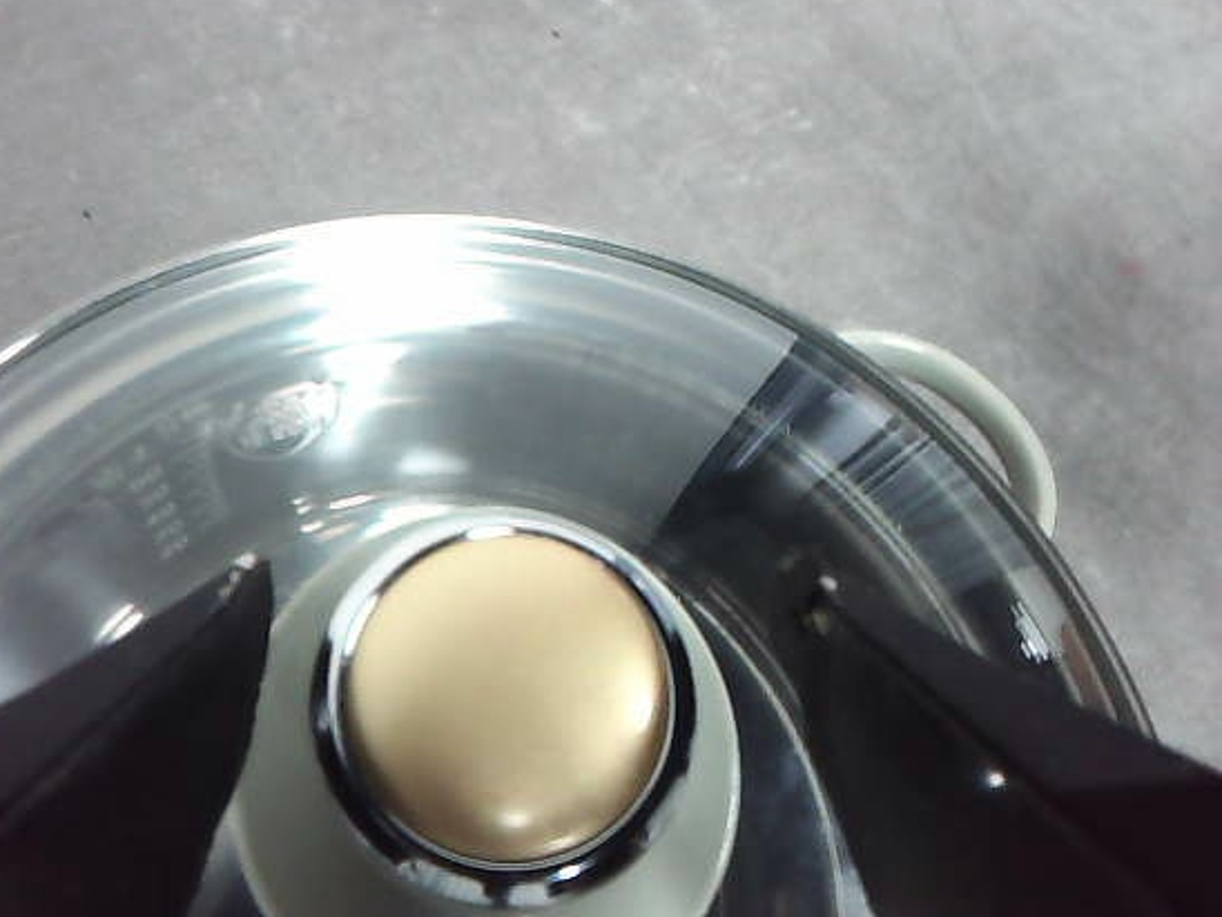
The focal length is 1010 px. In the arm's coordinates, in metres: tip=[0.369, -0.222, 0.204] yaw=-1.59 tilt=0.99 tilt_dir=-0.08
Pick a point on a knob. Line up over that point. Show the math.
Knob: pixel (505, 683)
Where the gripper would land: (524, 588)
Error right in the picture ≈ -0.003 m
Error up in the picture ≈ -0.015 m
Picture right, in the arm's axes = (cos(yaw), sin(yaw)) = (cos(-1.59), sin(-1.59)) = (-0.019, -1.000)
Picture up, in the arm's axes = (-sin(yaw), cos(yaw)) = (1.000, -0.019)
Move = error right * picture right + error up * picture up = -0.003 * (-0.019, -1.000) + (-0.015) * (1.000, -0.019) = (-0.015, 0.003) m
Goal = tip + move = (0.369, -0.222) + (-0.015, 0.003) = (0.354, -0.219) m
Length of the move = sqrt((-0.015)^2 + 0.003^2) = 0.015 m
Lined up before the move (within 0.02 m)? 0.015 < 0.02, so yes
